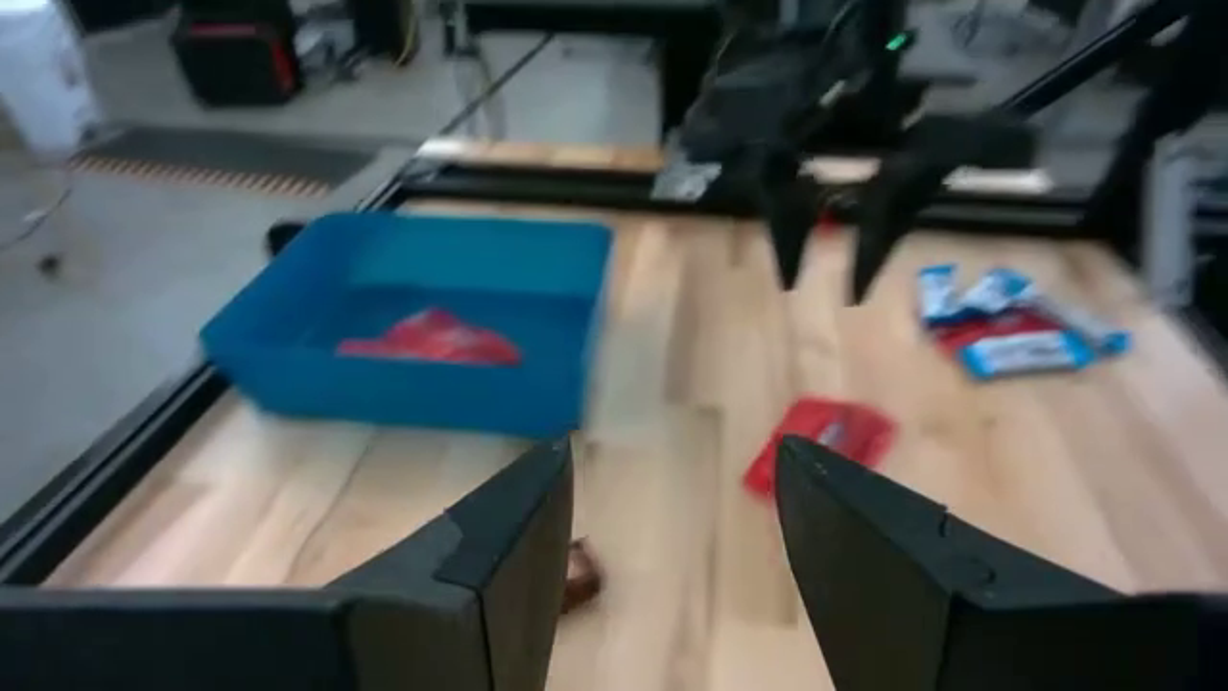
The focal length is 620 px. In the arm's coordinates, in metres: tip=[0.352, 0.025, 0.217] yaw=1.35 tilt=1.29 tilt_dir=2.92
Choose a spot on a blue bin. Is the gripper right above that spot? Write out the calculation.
Blue bin: at (415, 329)
Where the gripper would land: below the picture
Offset right in the picture ≈ -0.168 m
Offset up in the picture ≈ 0.323 m
Picture right, in the arm's axes = (cos(yaw), sin(yaw)) = (cos(1.35), sin(1.35)) = (0.219, 0.976)
Picture up, in the arm's axes = (-sin(yaw), cos(yaw)) = (-0.976, 0.219)
Move = offset right × picture right + offset up × picture up = -0.168 × (0.219, 0.976) + 0.323 × (-0.976, 0.219) = (-0.352, -0.093) m
Goal = tip + move = (0.352, 0.025) + (-0.352, -0.093) = (0.000, -0.068) m
Length of the move = √((-0.352)² + (-0.093)²) = 0.364 m
Lined up (within 0.02 m)? 0.364 ≥ 0.02, so no
